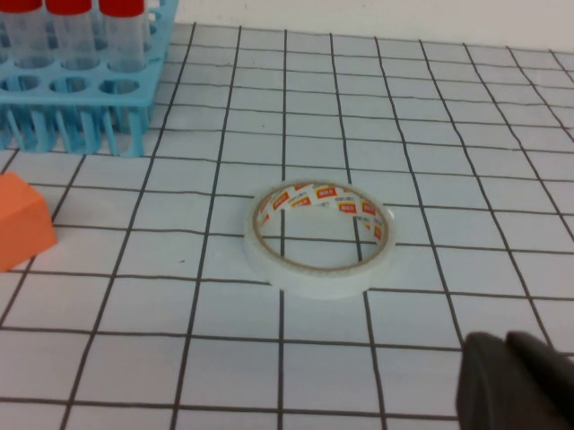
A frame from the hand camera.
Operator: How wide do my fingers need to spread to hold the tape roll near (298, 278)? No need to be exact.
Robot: Close to 9 cm.
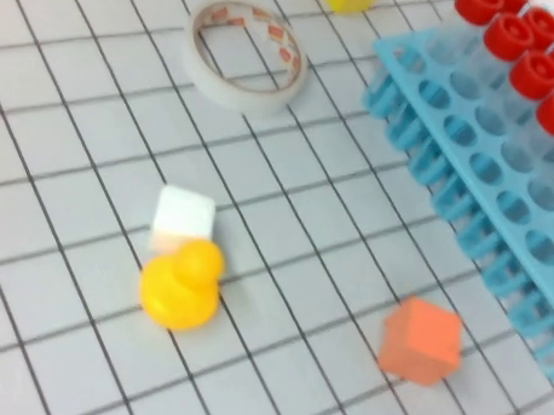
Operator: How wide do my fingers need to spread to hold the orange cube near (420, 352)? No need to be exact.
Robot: Close to 5 cm.
